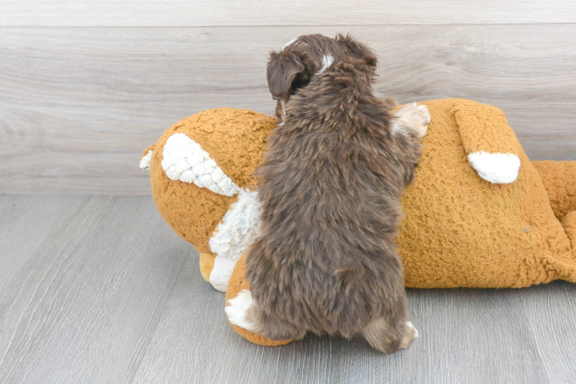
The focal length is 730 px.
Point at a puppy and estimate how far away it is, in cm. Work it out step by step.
Position in the image: (334, 212)
Edge pixels: (315, 332), (363, 49)
Size in the image = √((363 − 315)² + (332 − 49)²) = 287 px
Physical size ≈ 27.0 cm
Distance = focal length × physical size / size in the image = 730 × 27.0 / 287 = 68.7 cm
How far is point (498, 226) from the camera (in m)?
0.77
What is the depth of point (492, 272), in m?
0.77
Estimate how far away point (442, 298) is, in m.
0.80
